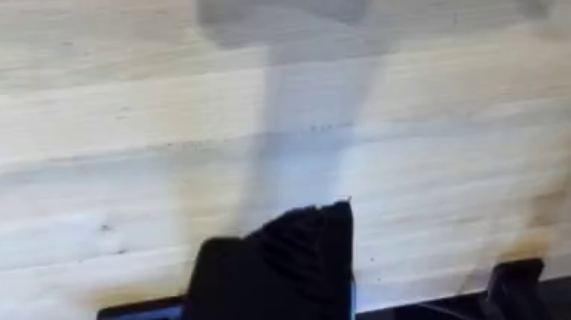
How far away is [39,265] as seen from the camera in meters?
0.391

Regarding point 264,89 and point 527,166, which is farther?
point 527,166

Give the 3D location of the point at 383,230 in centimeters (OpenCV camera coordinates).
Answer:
(7.6, 5.4, 40.9)

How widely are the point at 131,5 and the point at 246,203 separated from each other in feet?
0.497

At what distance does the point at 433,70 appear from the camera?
1.031 ft

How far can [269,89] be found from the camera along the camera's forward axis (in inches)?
12.31

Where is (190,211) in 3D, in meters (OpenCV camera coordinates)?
(-0.062, 0.034, 0.372)

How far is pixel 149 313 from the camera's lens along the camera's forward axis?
0.427 m

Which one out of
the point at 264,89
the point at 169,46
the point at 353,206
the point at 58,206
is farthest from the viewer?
the point at 353,206

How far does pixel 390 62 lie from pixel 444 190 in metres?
0.123

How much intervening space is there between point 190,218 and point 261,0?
0.540ft

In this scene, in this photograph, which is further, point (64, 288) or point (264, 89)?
point (64, 288)

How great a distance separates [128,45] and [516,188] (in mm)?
287

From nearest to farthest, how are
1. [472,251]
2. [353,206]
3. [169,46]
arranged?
[169,46] → [353,206] → [472,251]

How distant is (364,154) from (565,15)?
5.78 inches

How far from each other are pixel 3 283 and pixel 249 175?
0.193 m

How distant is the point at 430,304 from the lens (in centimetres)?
49.5

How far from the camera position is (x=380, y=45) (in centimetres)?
29.9

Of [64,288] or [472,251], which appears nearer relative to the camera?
[64,288]

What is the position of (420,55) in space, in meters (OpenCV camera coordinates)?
(0.078, -0.060, 0.306)

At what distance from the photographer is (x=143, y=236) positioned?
38.3cm

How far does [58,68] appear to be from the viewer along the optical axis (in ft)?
0.961

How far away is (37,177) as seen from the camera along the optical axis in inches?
13.34
